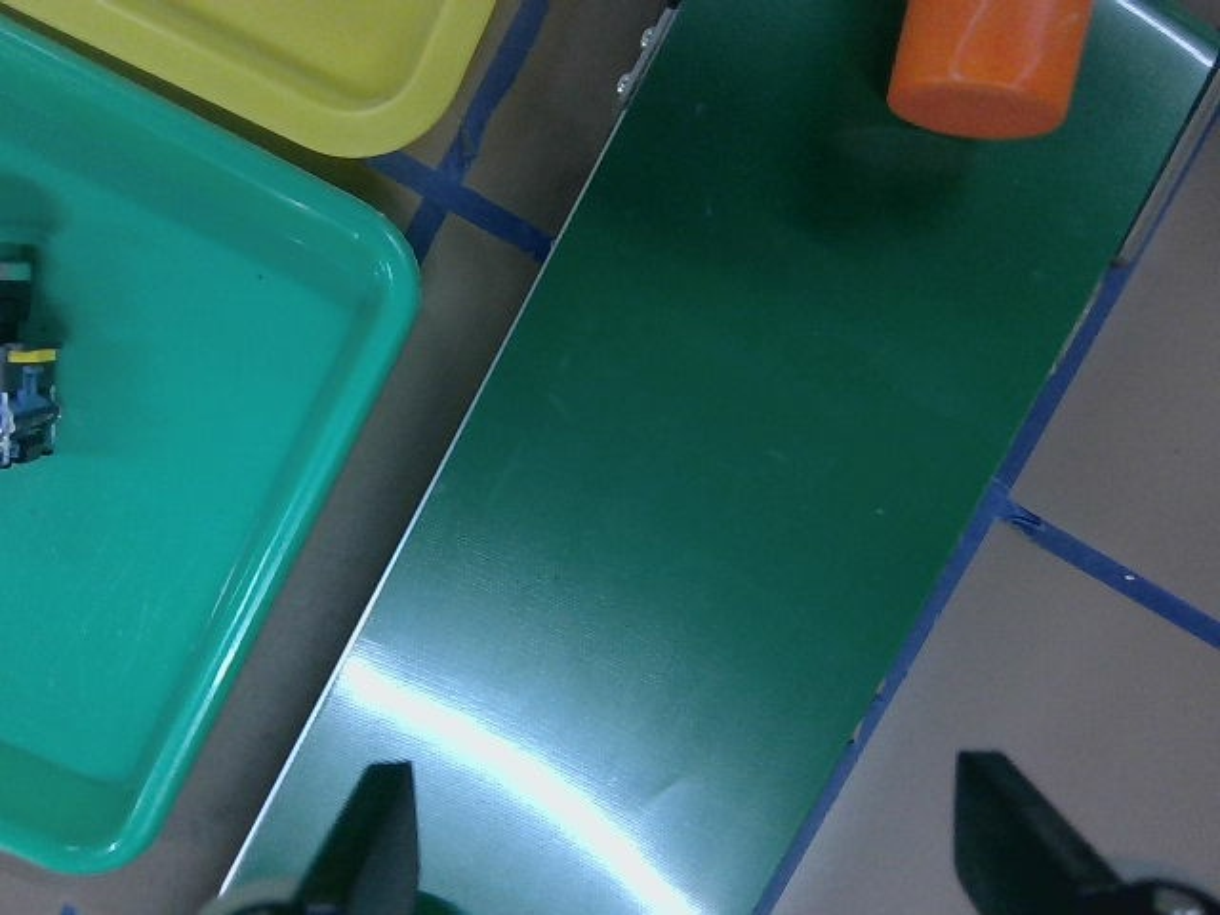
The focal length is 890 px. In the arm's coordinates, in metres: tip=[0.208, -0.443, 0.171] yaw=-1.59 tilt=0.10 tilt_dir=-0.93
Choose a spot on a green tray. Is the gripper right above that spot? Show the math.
Green tray: pixel (225, 300)
Going straight down, the gripper lands at: (628, 633)
Offset right in the picture ≈ -0.133 m
Offset up in the picture ≈ 0.108 m
Picture right, in the arm's axes = (cos(yaw), sin(yaw)) = (cos(-1.59), sin(-1.59)) = (-0.019, -1.000)
Picture up, in the arm's axes = (-sin(yaw), cos(yaw)) = (1.000, -0.019)
Move = offset right * picture right + offset up * picture up = -0.133 * (-0.019, -1.000) + 0.108 * (1.000, -0.019) = (0.111, 0.131) m
New position = tip + move = (0.208, -0.443) + (0.111, 0.131) = (0.319, -0.312) m
Distance to move = sqrt(0.111^2 + 0.131^2) = 0.172 m
Lined up (within 0.02 m)? 0.172 >= 0.02, so no
